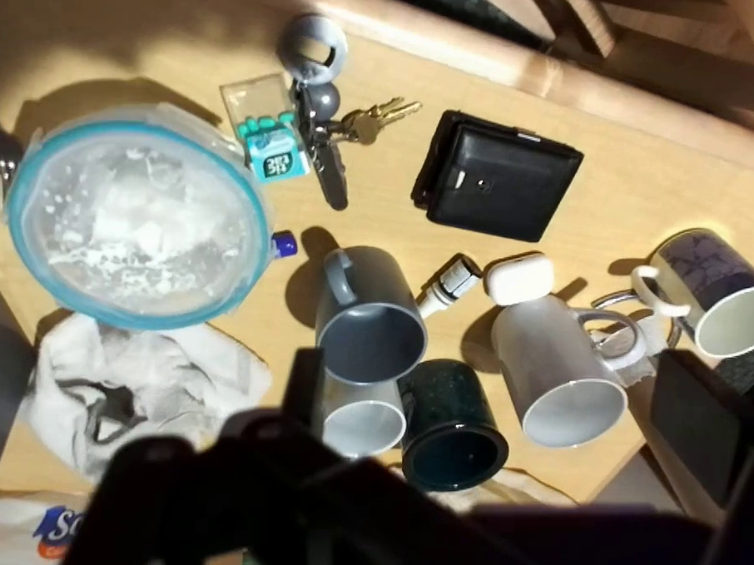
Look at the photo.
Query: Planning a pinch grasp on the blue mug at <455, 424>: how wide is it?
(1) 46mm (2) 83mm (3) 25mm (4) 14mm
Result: (2) 83mm
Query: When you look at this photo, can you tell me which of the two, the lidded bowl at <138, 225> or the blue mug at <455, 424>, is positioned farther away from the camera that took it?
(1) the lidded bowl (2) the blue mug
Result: (2) the blue mug
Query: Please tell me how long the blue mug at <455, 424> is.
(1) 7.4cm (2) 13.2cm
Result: (2) 13.2cm
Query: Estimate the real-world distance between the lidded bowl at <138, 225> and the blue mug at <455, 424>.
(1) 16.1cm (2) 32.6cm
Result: (2) 32.6cm
